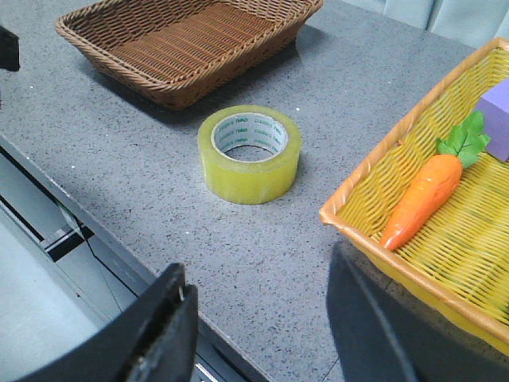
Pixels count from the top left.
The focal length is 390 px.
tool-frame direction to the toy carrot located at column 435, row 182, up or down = down
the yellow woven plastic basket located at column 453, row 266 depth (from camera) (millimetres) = 362
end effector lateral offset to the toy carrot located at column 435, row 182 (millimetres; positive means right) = 175
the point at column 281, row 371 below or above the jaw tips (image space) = below
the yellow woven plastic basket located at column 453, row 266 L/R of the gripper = right
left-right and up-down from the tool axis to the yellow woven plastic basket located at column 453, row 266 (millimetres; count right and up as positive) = [180, -129]
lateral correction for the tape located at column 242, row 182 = left
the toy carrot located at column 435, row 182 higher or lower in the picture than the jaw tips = higher
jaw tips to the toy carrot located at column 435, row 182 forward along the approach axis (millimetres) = 266
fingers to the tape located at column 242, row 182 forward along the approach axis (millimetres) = 268
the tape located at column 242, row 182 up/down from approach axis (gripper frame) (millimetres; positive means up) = -67
